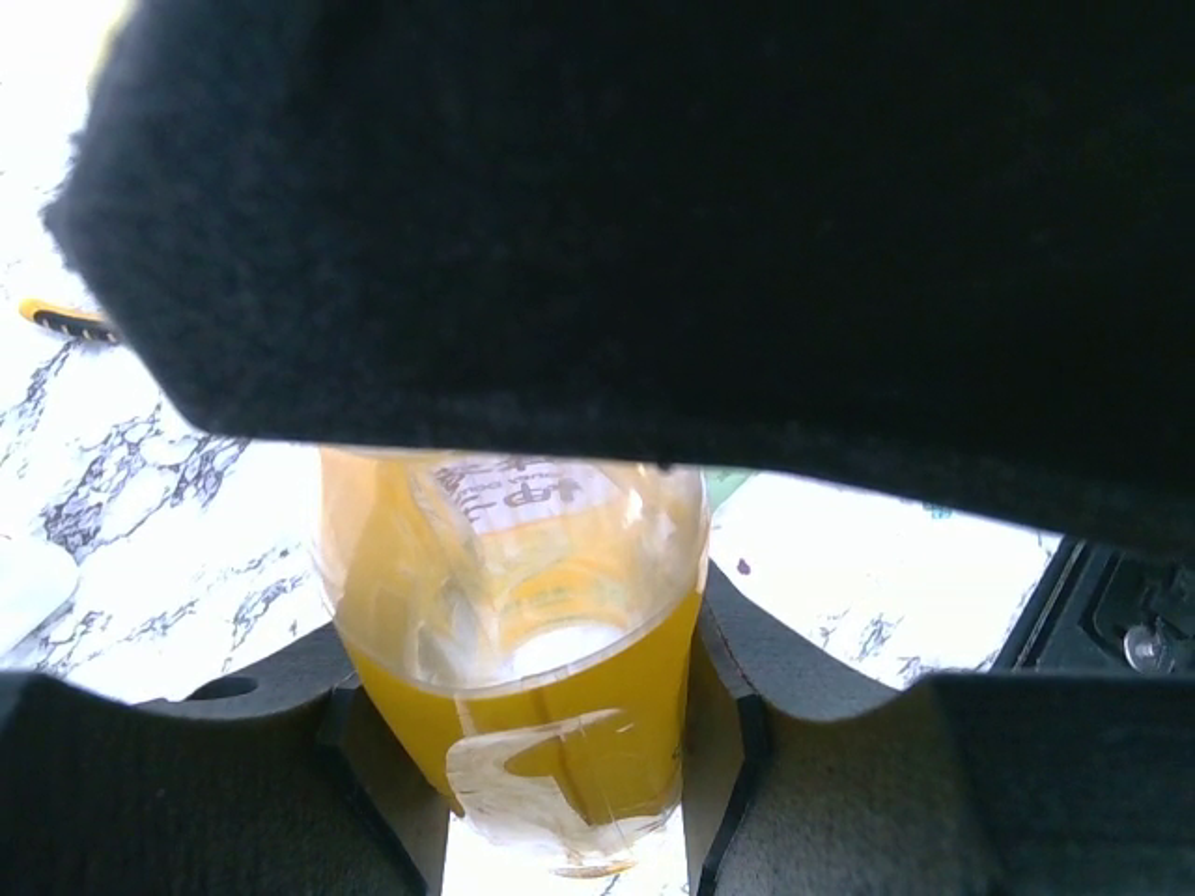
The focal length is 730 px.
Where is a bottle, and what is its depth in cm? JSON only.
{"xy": [516, 596], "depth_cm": 7.8}
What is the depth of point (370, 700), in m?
0.08
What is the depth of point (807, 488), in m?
0.41
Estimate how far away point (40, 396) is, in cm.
35.6
